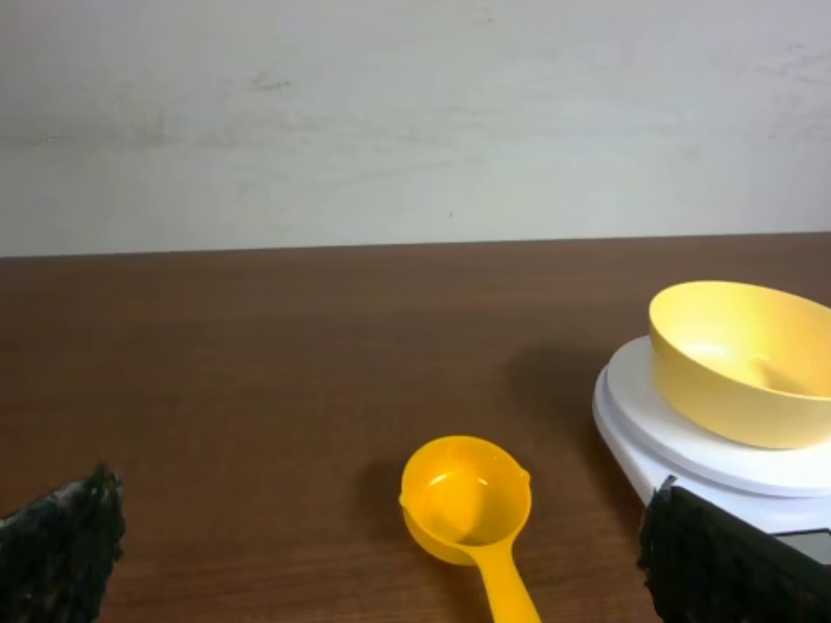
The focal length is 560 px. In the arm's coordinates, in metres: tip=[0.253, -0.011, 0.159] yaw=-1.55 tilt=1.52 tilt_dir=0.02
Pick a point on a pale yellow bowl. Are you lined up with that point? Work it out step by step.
Pale yellow bowl: pixel (774, 369)
Going straight down, the gripper lands: below the picture
Offset right in the picture ≈ 0.244 m
Offset up in the picture ≈ 0.225 m
Picture right, in the arm's axes = (cos(yaw), sin(yaw)) = (cos(-1.55), sin(-1.55)) = (0.021, -1.000)
Picture up, in the arm's axes = (-sin(yaw), cos(yaw)) = (1.000, 0.021)
Move = offset right × picture right + offset up × picture up = 0.244 × (0.021, -1.000) + 0.225 × (1.000, 0.021) = (0.230, -0.239) m
Target = tip + move = (0.253, -0.011) + (0.230, -0.239) = (0.483, -0.250) m
Length of the move = √(0.230² + (-0.239)²) = 0.332 m
Lined up (within 0.02 m)? 0.332 ≥ 0.02, so no
